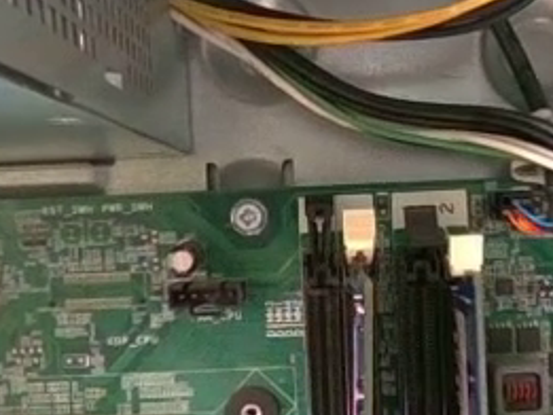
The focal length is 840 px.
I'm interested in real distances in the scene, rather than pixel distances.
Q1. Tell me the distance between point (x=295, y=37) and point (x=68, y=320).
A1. 8.0 centimetres

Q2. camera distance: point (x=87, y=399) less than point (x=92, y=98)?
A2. no

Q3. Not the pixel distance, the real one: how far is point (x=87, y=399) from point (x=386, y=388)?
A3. 6.6 centimetres

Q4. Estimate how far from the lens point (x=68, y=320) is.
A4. 18.7 centimetres

